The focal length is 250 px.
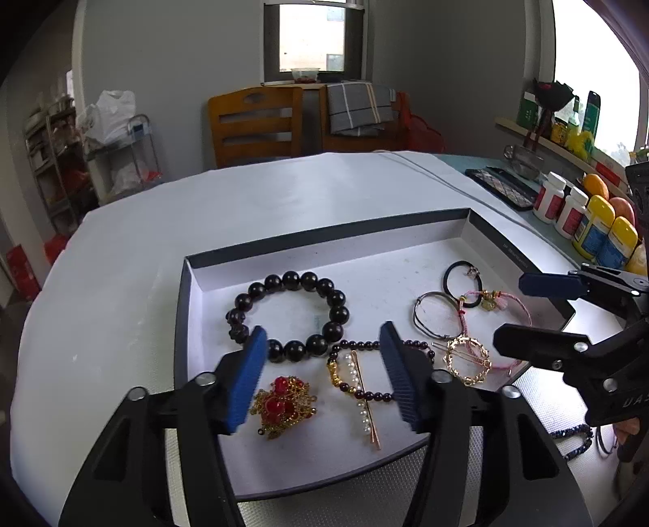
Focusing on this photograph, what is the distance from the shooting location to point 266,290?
0.20 meters

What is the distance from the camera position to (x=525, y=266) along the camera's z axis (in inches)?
7.27

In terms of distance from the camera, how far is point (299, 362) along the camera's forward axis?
157 mm

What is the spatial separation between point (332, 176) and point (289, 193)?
0.294ft

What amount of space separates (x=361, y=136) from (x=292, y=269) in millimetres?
992

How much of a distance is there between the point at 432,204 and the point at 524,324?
216 millimetres

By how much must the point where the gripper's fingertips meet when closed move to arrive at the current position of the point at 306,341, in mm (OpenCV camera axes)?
(-11, 13, 27)

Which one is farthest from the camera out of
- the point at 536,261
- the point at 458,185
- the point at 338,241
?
the point at 458,185

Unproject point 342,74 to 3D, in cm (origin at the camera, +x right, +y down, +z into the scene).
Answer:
(9.4, -99.3, 99.9)

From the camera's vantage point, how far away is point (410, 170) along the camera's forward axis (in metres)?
0.43

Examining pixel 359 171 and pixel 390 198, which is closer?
pixel 390 198

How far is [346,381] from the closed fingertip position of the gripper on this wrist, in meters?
0.04

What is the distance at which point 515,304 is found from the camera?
0.19m

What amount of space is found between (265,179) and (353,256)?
0.24 meters

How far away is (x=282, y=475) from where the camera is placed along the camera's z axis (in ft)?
0.33

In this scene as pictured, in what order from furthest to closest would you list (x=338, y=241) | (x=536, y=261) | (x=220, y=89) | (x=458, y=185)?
(x=220, y=89) → (x=458, y=185) → (x=536, y=261) → (x=338, y=241)

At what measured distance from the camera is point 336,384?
0.14 metres

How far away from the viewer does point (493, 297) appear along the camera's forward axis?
18.4cm

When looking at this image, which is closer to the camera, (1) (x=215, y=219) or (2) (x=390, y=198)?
(1) (x=215, y=219)

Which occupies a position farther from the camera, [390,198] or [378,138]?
[378,138]

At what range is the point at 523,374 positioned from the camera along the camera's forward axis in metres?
0.14

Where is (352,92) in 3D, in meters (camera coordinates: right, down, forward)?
(0.121, -0.757, 0.877)

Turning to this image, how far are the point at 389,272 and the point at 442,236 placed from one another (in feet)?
0.30

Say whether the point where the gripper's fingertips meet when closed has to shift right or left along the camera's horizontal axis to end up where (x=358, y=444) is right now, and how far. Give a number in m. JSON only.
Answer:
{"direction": "right", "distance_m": 0.020}

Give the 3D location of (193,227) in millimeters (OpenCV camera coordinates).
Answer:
(-165, -51, 280)

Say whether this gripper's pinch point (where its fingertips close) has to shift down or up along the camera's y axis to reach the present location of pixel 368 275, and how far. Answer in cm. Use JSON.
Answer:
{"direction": "up", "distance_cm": 2.8}

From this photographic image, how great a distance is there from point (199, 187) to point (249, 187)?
9.8 centimetres
